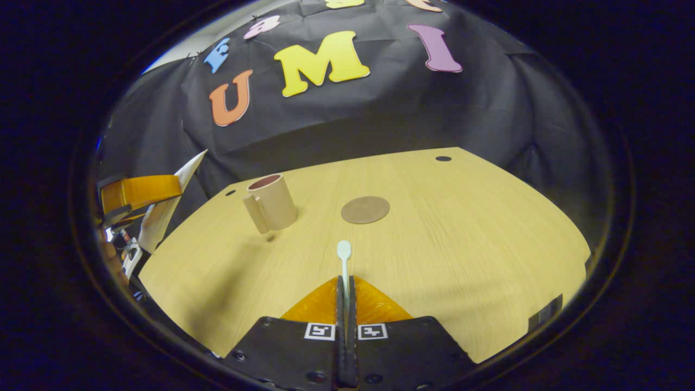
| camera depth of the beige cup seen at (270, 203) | 28.1 cm |
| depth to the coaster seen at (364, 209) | 31.0 cm |
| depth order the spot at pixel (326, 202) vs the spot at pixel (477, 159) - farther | the spot at pixel (477, 159) |
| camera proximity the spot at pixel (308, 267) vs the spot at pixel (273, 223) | the spot at pixel (308, 267) |
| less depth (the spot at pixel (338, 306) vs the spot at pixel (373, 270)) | the spot at pixel (338, 306) |
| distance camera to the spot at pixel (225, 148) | 70.4 cm |
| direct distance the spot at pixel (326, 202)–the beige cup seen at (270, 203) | 12.1 cm |
